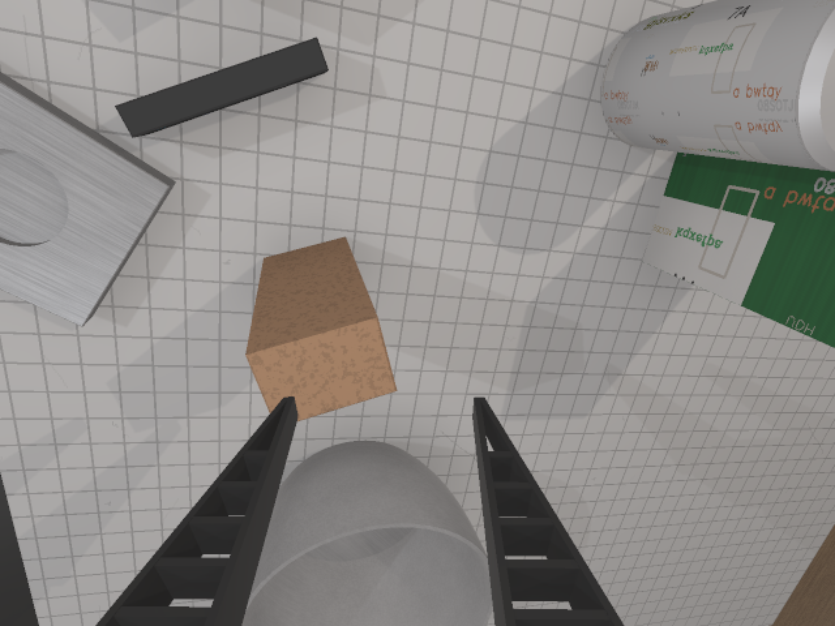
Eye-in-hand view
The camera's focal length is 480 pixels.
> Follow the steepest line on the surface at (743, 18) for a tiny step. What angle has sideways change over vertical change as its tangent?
approx. 0 degrees
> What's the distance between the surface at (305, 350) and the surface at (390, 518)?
approx. 119 millimetres
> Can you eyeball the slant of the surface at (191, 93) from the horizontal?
approx. 0 degrees
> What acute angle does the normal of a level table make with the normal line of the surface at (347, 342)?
approx. 0 degrees
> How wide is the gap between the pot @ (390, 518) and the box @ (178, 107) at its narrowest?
approx. 189 millimetres
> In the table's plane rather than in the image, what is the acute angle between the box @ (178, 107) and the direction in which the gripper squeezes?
approx. 18 degrees
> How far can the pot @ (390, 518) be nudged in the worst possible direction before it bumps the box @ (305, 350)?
approx. 84 millimetres
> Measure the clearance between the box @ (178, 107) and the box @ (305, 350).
approx. 72 millimetres
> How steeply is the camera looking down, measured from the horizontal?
approx. 63 degrees
